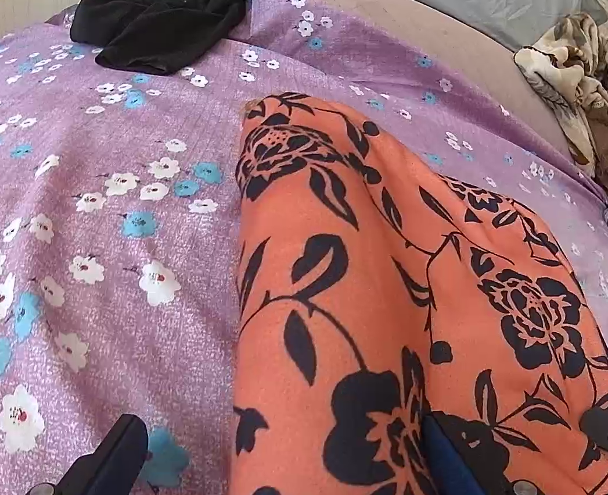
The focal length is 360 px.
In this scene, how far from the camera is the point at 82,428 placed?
0.095 m

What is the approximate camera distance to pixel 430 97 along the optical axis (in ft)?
1.802

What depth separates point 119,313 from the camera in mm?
140

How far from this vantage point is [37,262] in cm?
13.7

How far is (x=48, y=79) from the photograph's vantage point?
0.323 meters

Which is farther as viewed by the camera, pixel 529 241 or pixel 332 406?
pixel 529 241

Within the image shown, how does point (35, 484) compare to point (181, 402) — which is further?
point (181, 402)

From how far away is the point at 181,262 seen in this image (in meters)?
0.176

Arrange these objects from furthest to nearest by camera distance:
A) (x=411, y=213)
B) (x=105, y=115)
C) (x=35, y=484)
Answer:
(x=105, y=115)
(x=411, y=213)
(x=35, y=484)

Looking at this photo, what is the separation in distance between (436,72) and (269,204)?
1.717 ft

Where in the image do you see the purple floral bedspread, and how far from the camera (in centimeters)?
(36, 279), 13.0 centimeters

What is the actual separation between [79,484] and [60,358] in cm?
6.9

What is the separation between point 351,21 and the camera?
47.3 centimetres

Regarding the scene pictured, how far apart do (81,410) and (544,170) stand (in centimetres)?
73.7

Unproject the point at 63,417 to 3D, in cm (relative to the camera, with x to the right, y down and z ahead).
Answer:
(-8.7, 5.7, 9.5)

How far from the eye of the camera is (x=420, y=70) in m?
0.516

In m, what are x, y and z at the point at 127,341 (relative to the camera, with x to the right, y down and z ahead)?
(-0.073, 0.037, 0.130)

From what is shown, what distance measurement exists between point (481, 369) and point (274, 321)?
0.091 m
